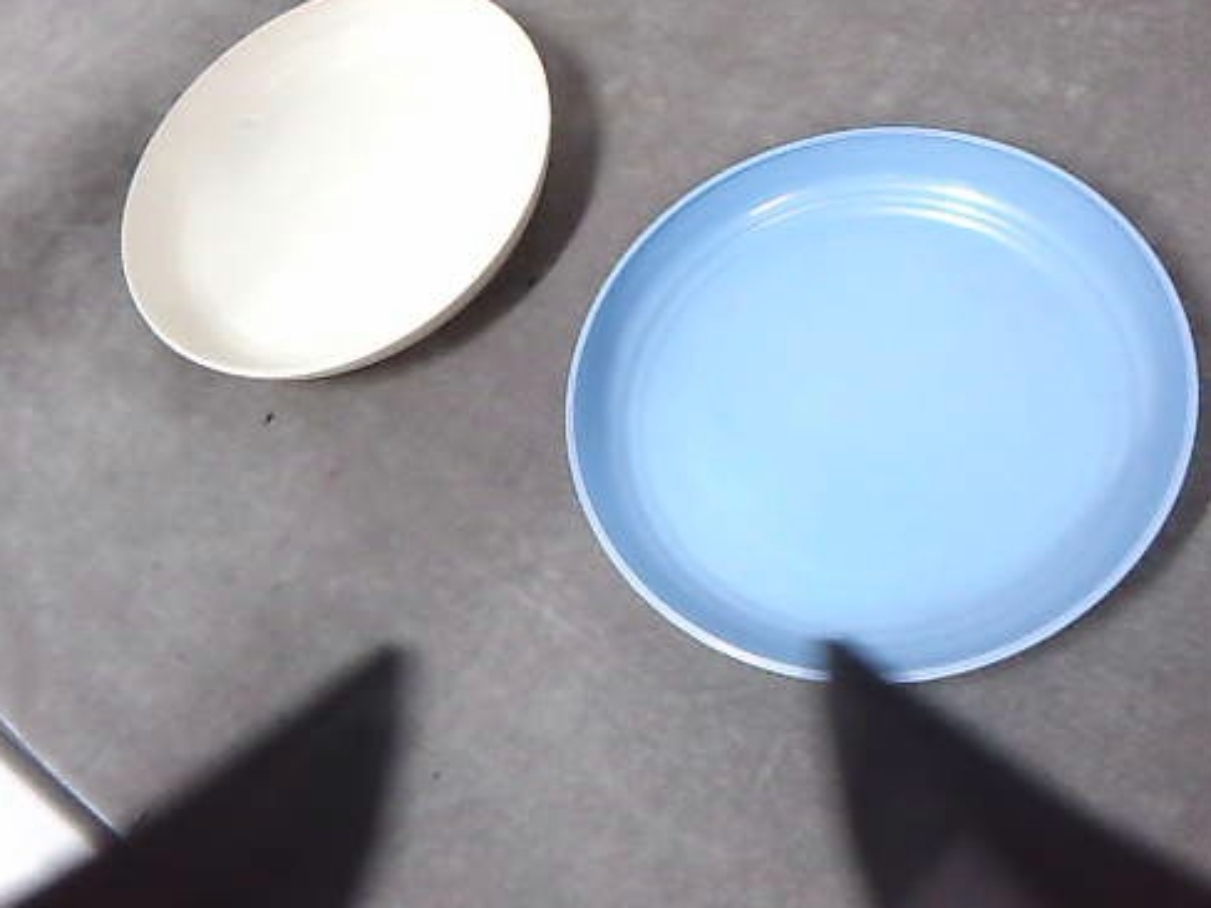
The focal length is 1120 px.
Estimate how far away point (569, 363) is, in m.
0.43
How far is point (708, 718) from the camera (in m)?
0.36
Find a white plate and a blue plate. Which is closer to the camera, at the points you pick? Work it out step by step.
White plate: at (343, 177), depth: about 49.9 cm
Blue plate: at (882, 393), depth: about 38.3 cm
Depths: 38.3 < 49.9
Closer: blue plate
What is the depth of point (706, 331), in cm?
40.9
